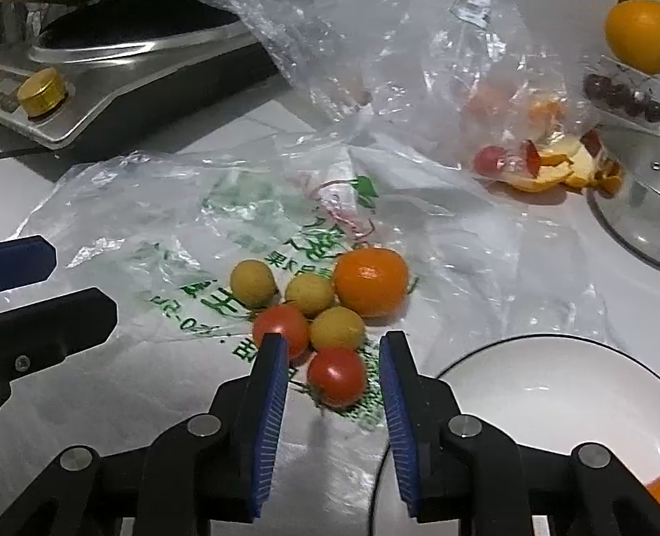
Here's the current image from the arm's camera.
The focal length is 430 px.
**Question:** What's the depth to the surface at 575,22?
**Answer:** The scene depth at the surface at 575,22 is 44.4 cm.

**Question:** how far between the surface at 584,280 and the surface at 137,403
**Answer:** The real-world distance between the surface at 584,280 and the surface at 137,403 is approximately 24.3 cm.

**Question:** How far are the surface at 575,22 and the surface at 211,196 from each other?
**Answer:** Taking depth into account, the surface at 575,22 and the surface at 211,196 are 52.4 cm apart.

